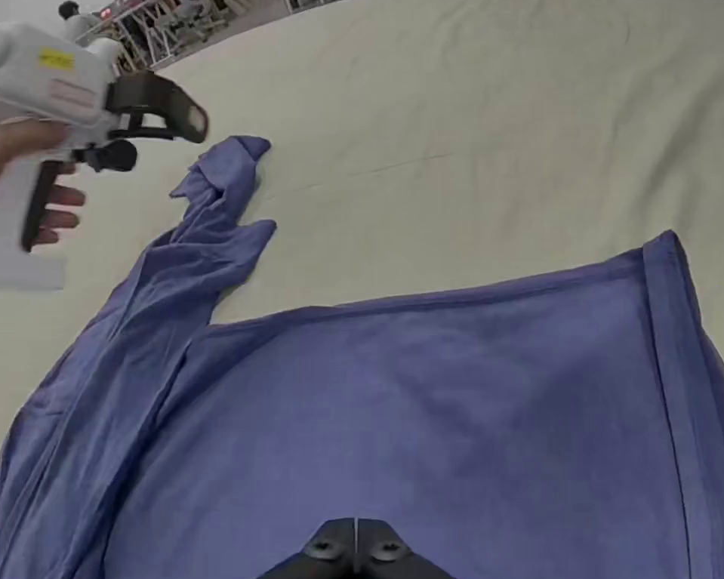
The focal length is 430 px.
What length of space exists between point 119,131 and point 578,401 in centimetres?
39.8

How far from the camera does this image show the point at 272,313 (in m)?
0.304

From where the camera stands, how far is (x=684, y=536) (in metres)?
0.135

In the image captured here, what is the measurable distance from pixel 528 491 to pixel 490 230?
0.180 metres

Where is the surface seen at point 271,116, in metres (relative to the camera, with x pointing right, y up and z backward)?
(-0.120, 0.235, -0.546)

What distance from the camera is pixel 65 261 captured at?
0.494 metres

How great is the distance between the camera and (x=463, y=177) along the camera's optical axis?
0.341 meters

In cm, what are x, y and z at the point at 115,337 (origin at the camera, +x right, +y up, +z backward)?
(-20.0, -3.5, -31.1)

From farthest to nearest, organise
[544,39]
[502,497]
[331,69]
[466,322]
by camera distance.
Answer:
[331,69] → [544,39] → [466,322] → [502,497]

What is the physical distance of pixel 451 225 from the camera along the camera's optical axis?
0.308 m

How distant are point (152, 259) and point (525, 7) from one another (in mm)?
703

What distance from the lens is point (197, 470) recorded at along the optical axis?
0.771ft

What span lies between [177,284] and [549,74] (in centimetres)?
44.9

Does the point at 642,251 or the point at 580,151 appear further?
the point at 580,151

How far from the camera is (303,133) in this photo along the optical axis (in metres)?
0.479

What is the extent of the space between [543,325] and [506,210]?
0.350 ft

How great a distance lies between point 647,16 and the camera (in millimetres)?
506

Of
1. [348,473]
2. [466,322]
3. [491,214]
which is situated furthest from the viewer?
[491,214]

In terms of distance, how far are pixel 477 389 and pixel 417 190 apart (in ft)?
0.612

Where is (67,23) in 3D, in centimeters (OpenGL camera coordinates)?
(-311.4, 299.1, -336.9)

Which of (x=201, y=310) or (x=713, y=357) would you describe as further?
(x=201, y=310)

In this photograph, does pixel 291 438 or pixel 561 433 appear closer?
pixel 561 433

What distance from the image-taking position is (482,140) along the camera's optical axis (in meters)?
0.370
